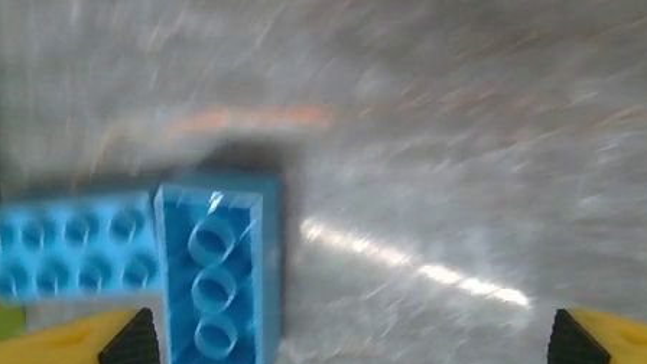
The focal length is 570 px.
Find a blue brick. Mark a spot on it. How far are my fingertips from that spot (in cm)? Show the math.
Where the fingertips would meet: pixel (351, 334), depth ≈ 9.3 cm
Blue brick: pixel (217, 220), depth ≈ 16.6 cm
Ahead = object depth − fingertip depth = 16.6 − 9.3 = 7.3 cm
Right of the fingertips ≈ -3.9 cm
Down from the fingertips ≈ -0.6 cm
Distance = √(ahead² + right² + down²) = √(7.3² + (-3.9)² + (-0.6)²) = 8.3 cm
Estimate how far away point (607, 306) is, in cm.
17.3
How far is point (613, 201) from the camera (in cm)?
16.5
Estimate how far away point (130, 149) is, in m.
0.190
